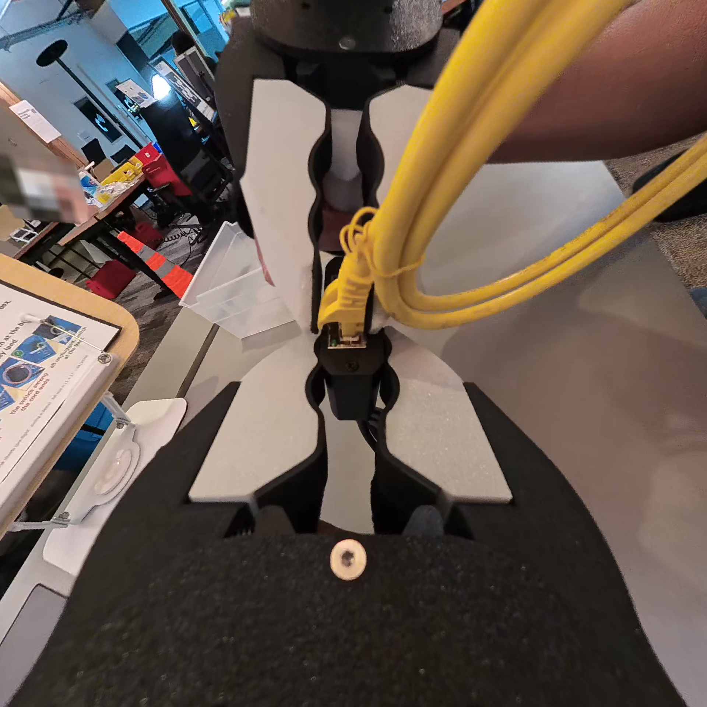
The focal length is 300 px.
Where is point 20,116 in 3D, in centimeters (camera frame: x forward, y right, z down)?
(391.1, -438.7, -312.0)

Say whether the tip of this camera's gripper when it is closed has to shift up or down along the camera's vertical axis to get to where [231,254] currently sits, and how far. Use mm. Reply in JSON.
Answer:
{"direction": "up", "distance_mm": 162}

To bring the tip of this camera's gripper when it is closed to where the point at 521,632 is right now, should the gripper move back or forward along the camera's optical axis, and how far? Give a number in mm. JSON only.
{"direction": "back", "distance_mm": 102}

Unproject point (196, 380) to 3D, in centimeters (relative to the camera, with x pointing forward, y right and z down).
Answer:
(47.1, -24.9, 4.4)

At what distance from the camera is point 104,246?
12.245 ft

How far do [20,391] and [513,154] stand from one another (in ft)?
1.690

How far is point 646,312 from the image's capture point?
0.748 feet

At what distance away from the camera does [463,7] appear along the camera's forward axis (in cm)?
129.1

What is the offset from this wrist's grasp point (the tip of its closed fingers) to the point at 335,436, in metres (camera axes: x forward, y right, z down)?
(0.151, -0.017, 0.092)

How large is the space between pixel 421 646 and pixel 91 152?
539.9 centimetres

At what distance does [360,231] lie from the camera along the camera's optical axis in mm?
69

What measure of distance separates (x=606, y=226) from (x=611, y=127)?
0.202 m

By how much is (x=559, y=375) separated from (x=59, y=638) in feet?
0.913

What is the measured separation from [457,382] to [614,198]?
356mm

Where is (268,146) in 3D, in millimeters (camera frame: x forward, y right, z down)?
(100, -28, -70)

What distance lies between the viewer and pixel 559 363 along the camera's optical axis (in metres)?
0.236

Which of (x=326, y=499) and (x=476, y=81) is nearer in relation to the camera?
(x=476, y=81)

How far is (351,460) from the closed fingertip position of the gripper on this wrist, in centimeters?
16.8

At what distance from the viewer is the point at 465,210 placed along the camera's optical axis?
400 mm

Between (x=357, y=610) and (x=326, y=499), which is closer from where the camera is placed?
(x=357, y=610)

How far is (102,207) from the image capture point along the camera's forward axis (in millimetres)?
2191

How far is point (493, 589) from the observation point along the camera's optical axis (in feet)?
0.150

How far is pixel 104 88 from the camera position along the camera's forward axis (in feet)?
16.400

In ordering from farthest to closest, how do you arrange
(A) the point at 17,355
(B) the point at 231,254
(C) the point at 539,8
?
(B) the point at 231,254 → (A) the point at 17,355 → (C) the point at 539,8

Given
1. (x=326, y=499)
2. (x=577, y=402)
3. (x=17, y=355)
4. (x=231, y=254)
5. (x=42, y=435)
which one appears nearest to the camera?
(x=577, y=402)

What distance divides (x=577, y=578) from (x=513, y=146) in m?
0.297

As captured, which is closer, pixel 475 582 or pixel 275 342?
pixel 475 582
